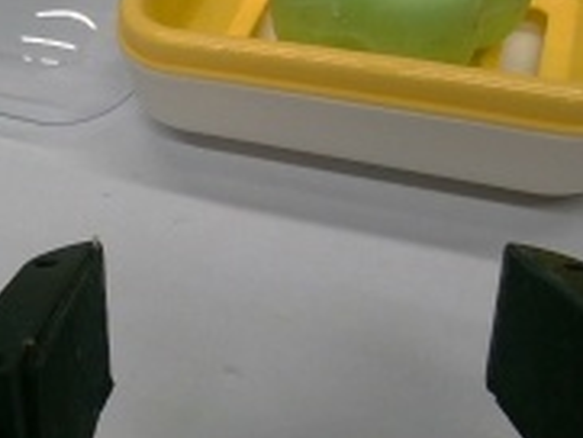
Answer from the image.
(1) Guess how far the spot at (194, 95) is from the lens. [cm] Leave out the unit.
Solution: 17.2
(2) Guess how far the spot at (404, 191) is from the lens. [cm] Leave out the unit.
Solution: 18.0
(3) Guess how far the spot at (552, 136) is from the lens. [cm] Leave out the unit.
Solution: 15.0
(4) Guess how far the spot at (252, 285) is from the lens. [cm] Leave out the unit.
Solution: 16.4
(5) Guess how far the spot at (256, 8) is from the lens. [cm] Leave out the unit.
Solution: 21.4
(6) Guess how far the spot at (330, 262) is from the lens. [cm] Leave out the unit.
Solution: 16.7
